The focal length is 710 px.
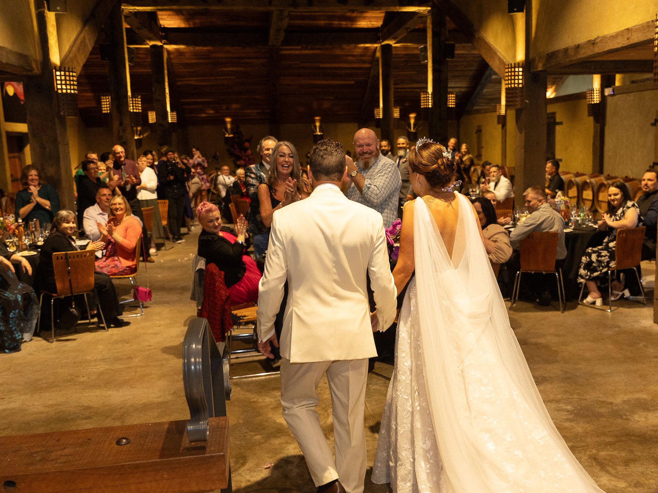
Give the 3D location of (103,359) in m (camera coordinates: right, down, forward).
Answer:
(-1.72, 0.86, 5.50)

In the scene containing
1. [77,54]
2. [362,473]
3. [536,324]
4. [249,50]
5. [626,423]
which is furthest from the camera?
[249,50]

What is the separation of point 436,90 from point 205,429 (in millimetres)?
10976

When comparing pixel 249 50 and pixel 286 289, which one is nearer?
pixel 286 289

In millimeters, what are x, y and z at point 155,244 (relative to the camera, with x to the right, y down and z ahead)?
(-2596, -30, 10804)

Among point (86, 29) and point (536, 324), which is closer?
point (536, 324)

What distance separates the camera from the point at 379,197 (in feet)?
14.9

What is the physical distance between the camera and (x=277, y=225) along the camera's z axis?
2755mm

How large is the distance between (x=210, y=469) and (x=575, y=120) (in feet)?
48.8

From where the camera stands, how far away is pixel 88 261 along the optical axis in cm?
597

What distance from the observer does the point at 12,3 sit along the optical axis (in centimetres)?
691

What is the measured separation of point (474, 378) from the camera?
289cm

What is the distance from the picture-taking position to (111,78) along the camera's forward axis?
11.6 metres

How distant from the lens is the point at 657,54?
5.25m

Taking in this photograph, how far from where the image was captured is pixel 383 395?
14.4 feet

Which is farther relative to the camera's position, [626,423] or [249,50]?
[249,50]

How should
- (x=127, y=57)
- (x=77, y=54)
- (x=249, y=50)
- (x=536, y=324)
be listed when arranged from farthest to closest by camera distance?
(x=249, y=50) > (x=127, y=57) > (x=77, y=54) > (x=536, y=324)

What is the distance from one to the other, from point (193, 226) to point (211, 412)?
37.0 feet

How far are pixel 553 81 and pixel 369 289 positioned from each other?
1338 centimetres

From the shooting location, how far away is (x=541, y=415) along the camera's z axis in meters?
2.86

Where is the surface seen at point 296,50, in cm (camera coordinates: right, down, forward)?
(-77, -473, 1726)

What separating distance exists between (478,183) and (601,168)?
3.34m

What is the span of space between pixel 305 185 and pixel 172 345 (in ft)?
6.28
